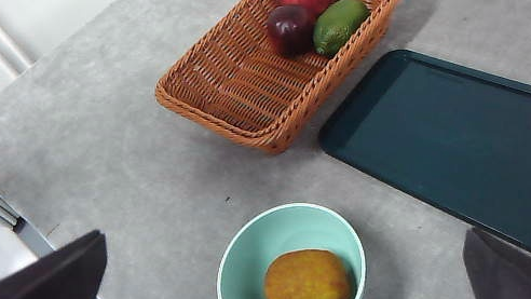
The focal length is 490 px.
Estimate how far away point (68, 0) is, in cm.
132.9
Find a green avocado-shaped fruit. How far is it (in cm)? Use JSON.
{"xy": [340, 25], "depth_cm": 54.8}
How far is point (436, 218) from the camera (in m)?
0.435
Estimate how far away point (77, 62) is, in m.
0.770
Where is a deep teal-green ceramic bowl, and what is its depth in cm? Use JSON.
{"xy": [245, 243], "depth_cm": 42.7}
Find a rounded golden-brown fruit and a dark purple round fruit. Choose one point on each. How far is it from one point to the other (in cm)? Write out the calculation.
Rounded golden-brown fruit: at (308, 285), depth ≈ 38.5 cm
Dark purple round fruit: at (289, 29), depth ≈ 56.8 cm
Offset in the image plane ≈ 24.0 cm
Depth offset = 56.8 - 38.5 = 18.3 cm
Distance = √(offset in the image plane² + depth offset²) = √(24.0² + 18.3²) = 30.2 cm
